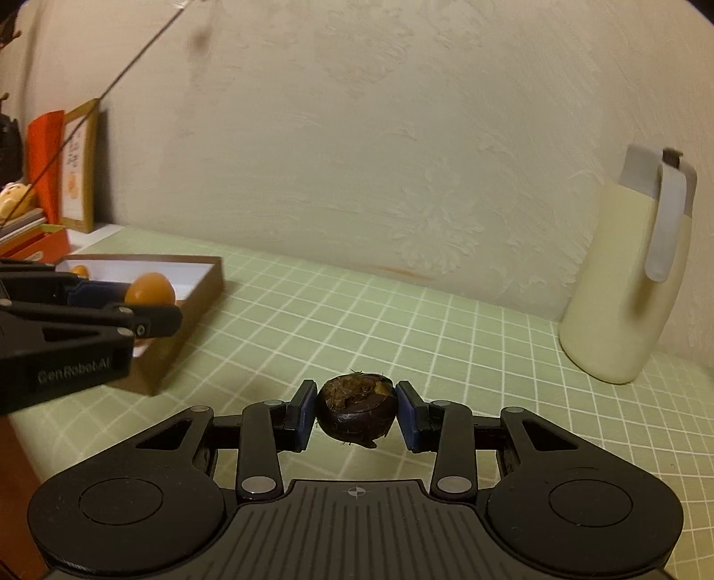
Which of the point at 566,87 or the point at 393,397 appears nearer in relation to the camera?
the point at 393,397

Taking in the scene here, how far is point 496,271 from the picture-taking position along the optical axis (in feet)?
1.464

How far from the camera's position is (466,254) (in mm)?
451

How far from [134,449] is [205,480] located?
2.2 cm

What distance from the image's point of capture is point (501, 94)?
0.331 meters

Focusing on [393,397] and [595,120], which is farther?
[595,120]

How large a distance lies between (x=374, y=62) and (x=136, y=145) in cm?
55.2

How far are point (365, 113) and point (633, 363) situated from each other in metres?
0.471

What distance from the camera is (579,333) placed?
329mm

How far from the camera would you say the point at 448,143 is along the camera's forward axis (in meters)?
0.389

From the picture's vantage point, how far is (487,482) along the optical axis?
19.5cm

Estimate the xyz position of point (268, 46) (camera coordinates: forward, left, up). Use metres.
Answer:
(0.389, 0.139, 0.408)

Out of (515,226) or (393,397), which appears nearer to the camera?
(393,397)

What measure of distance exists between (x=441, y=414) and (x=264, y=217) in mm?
512

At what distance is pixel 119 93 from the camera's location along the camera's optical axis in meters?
0.506

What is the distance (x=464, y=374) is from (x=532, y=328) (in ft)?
0.499

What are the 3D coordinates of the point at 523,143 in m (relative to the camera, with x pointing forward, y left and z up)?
(0.352, -0.213, 0.211)

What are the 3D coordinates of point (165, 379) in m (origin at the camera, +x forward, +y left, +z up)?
(0.277, 0.183, -0.068)

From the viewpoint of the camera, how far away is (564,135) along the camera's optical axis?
324mm

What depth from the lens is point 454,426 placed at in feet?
0.271

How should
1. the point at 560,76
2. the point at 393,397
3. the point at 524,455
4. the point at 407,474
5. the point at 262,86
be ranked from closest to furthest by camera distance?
the point at 524,455 < the point at 393,397 < the point at 407,474 < the point at 560,76 < the point at 262,86

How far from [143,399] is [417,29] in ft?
1.744

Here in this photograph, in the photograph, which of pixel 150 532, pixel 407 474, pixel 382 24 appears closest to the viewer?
pixel 150 532
